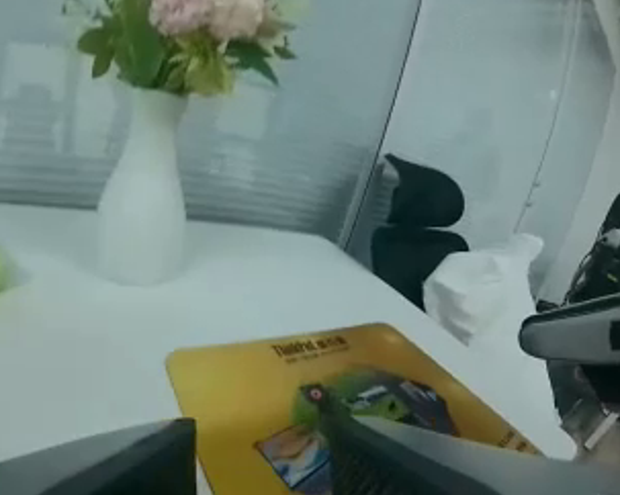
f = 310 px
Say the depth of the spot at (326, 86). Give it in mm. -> 636
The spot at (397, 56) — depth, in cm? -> 69.8
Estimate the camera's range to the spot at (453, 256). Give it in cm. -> 62.3
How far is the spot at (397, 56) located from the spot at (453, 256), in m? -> 0.498
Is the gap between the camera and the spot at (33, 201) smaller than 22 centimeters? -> Nope.
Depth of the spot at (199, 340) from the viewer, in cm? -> 25.0
